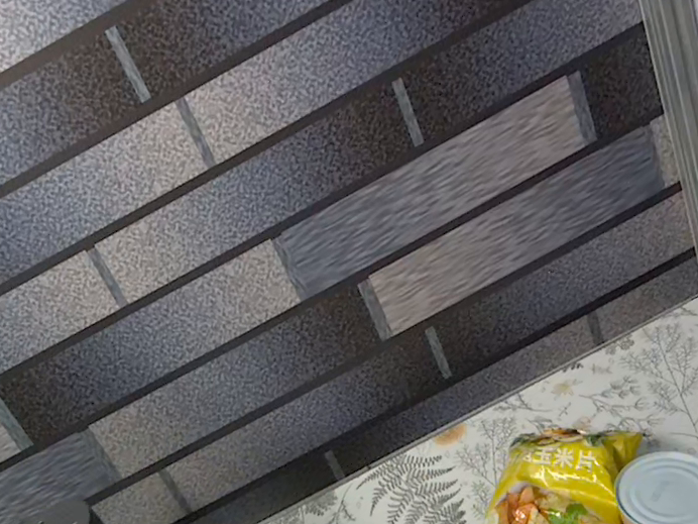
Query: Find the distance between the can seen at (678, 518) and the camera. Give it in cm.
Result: 54.3 centimeters from the camera.
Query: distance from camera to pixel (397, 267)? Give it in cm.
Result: Looks like 77.5 centimeters.
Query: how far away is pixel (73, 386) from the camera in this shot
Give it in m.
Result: Depth: 0.714 meters.
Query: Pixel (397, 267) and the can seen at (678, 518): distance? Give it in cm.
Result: They're about 34.3 centimeters apart.
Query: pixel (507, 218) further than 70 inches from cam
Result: no
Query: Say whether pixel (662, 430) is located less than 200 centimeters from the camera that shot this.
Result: yes
